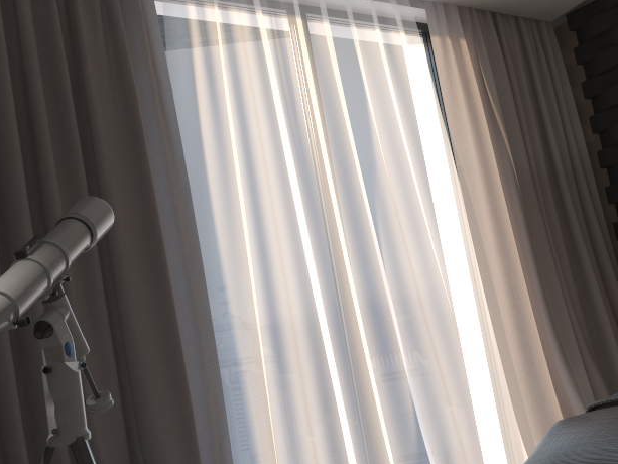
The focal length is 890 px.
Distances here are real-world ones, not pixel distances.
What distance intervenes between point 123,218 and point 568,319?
89.5 inches

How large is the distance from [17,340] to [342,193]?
150cm

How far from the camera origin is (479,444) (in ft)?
12.9

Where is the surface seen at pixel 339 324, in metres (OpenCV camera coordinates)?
(0.13, 0.38, 3.66)

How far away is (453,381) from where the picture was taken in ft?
12.9

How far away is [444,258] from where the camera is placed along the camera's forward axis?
4106 mm

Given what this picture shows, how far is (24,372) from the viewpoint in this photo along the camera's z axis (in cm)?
288

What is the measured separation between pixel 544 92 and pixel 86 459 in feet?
11.1

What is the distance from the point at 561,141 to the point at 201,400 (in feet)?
8.40

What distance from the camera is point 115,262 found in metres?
3.05

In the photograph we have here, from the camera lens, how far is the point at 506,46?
4.60m

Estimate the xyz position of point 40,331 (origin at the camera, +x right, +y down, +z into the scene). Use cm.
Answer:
(-65, 24, 228)

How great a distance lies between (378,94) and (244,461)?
1.76 metres

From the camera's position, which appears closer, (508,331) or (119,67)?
(119,67)

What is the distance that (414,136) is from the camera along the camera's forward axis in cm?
416

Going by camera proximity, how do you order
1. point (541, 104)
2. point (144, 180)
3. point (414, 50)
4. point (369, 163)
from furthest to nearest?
point (541, 104)
point (414, 50)
point (369, 163)
point (144, 180)

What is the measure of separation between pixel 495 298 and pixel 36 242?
2.40 meters

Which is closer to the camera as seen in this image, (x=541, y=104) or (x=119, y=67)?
(x=119, y=67)

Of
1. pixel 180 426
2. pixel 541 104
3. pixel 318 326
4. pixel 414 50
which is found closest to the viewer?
pixel 180 426

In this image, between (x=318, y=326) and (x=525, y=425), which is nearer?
(x=318, y=326)

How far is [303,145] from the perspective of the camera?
3741 millimetres

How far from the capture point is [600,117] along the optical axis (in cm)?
463

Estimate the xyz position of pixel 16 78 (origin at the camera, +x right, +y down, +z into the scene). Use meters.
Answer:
(-0.98, -0.52, 3.15)
